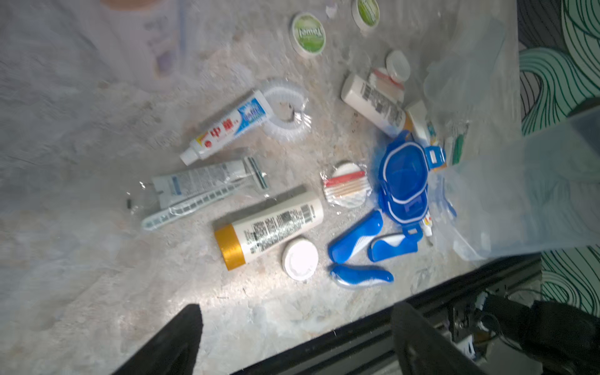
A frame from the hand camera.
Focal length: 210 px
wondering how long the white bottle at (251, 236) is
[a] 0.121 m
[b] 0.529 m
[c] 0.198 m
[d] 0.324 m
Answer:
[a]
